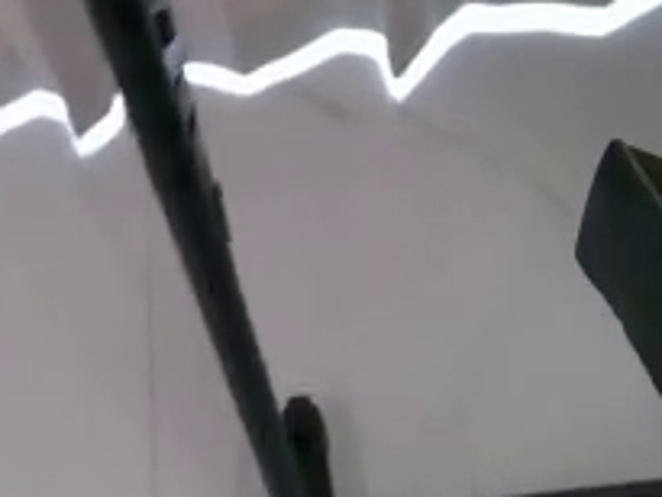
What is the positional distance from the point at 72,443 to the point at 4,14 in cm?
47.3

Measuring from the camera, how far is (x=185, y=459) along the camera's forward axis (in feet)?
3.328

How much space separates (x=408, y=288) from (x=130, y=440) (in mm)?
318

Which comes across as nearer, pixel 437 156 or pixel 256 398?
pixel 256 398

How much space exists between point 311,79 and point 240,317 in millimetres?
731

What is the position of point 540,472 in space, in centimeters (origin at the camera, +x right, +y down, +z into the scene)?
(17.5, 19.5, 99.0)

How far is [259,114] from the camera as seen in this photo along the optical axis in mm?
1263

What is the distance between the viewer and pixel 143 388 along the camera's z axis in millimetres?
1062

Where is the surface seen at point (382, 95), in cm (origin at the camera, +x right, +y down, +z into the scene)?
(5.4, -17.9, 126.2)

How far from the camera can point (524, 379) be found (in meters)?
1.043

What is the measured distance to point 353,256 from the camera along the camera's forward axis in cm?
113.8

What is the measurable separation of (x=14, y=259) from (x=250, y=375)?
624 millimetres

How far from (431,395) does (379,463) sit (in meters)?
0.084

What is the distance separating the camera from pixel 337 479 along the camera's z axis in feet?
3.262

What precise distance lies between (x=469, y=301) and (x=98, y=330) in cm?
37.8

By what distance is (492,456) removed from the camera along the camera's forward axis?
39.39 inches

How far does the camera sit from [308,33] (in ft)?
4.122

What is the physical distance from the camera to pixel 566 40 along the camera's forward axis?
50.57 inches

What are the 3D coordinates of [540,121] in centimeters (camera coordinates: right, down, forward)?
(21.9, -14.0, 121.8)
